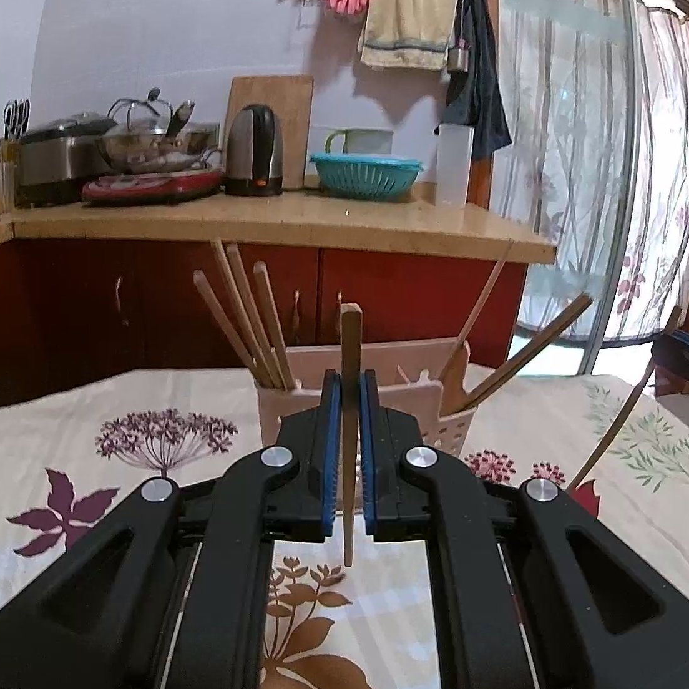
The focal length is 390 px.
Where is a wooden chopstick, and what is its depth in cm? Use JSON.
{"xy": [581, 302], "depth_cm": 25.0}
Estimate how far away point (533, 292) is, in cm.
142.7
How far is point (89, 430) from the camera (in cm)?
35.7
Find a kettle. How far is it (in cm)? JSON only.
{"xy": [255, 130], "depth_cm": 82.7}
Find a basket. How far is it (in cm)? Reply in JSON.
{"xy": [349, 176], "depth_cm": 89.3}
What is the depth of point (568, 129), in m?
1.227
